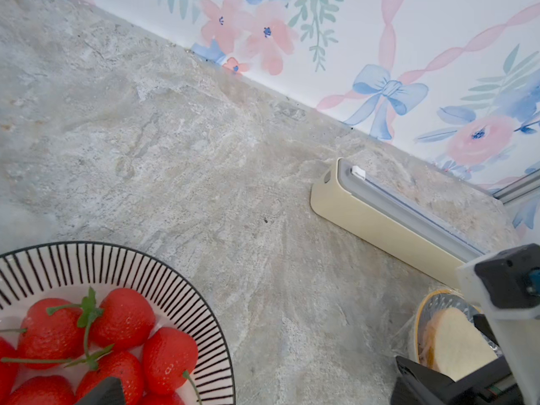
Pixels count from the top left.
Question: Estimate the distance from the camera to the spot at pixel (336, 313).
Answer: 31.8 cm

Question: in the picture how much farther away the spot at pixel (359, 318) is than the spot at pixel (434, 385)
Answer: 11.6 cm

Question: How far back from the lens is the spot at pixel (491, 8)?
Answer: 43.7 cm

